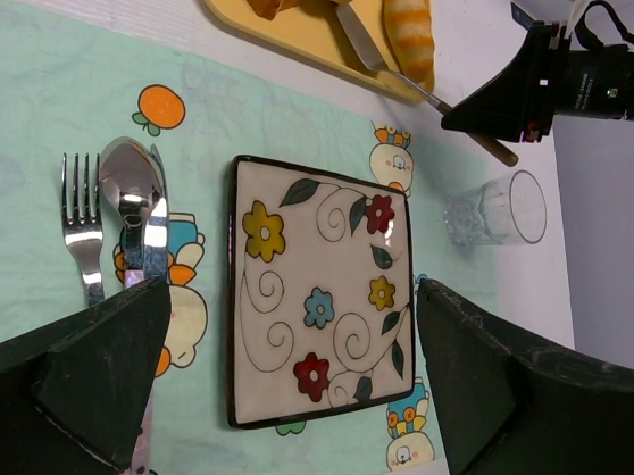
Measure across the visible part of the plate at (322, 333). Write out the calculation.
True size ≈ 21.2 cm
Edges: (321, 171), (321, 416)
Apparent size = 416 − 171 = 245 px
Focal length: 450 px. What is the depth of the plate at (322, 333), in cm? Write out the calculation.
Distance = focal length × true size / apparent size = 450 × 21.2 / 245 = 38.9 cm
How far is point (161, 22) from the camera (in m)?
0.344
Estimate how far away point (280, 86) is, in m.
0.408
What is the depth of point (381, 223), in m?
0.453
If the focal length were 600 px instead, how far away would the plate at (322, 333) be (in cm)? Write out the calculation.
Distance = focal length × true size / apparent size = 600 × 21.2 / 245 = 51.9 cm
